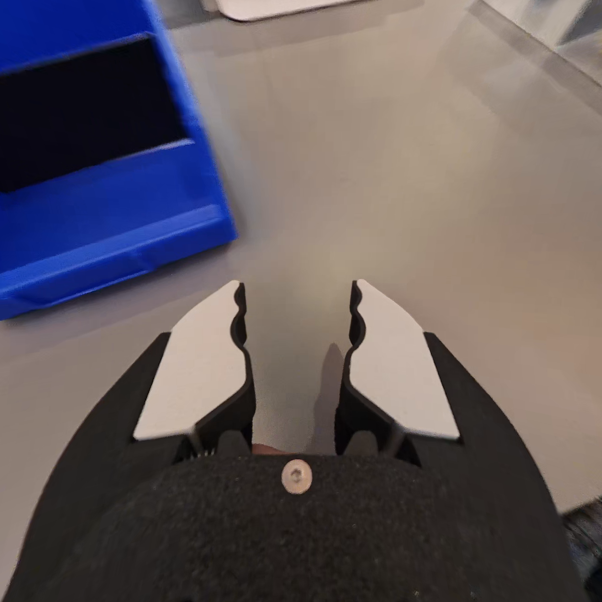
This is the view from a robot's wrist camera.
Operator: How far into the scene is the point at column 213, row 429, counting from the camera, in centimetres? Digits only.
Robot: 6.4
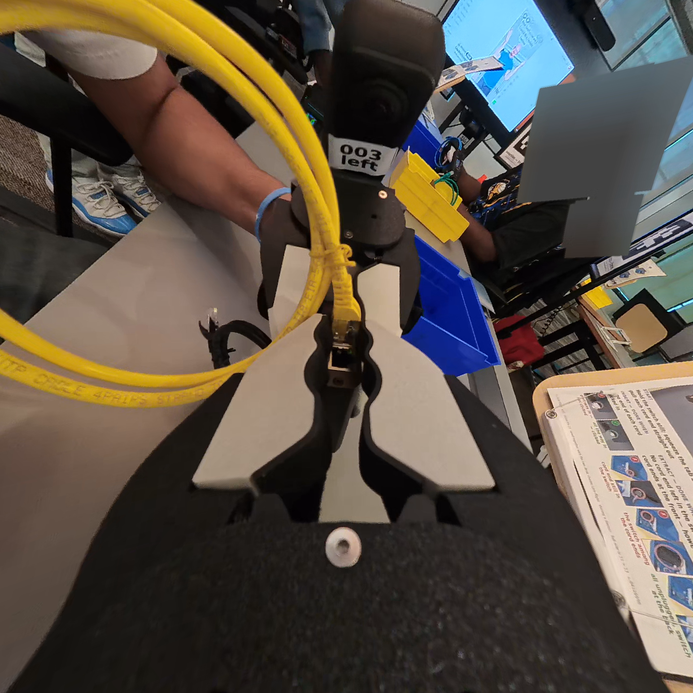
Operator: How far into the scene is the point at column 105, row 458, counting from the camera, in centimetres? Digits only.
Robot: 20.8
